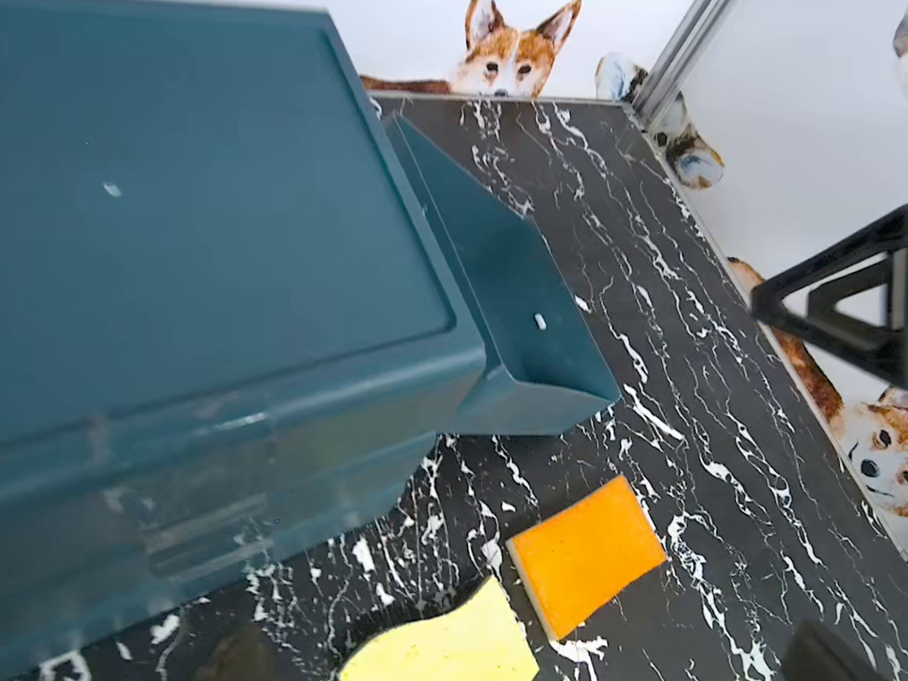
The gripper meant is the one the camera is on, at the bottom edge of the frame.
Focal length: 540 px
the yellow wavy sponge forward distance from tips along the tool axis: 14.2 centimeters.
the yellow wavy sponge lateral side vs the fingertips: Left.
Gripper-view vertical move to the yellow wavy sponge: Down.
